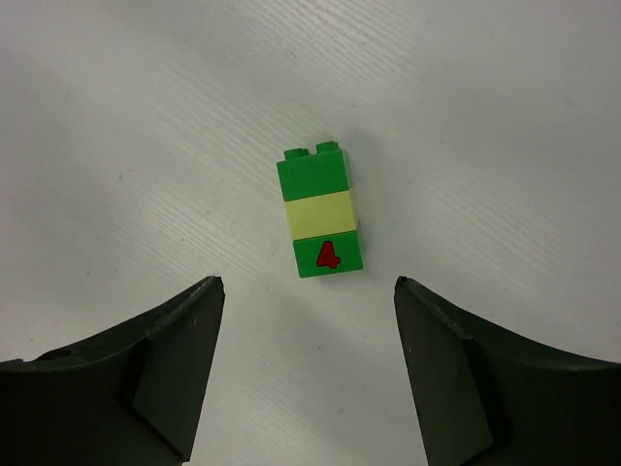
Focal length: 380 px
- the dark green brick at pixel column 307, row 175 longest visible dimension: 3 centimeters
- estimated width of the dark green brick at pixel column 307, row 175: 2 centimeters
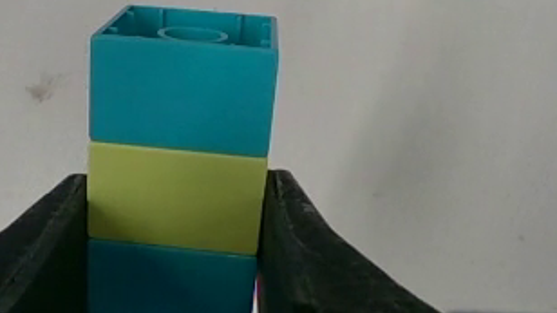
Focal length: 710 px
- the yellow-green brick longest visible dimension: 3 centimeters
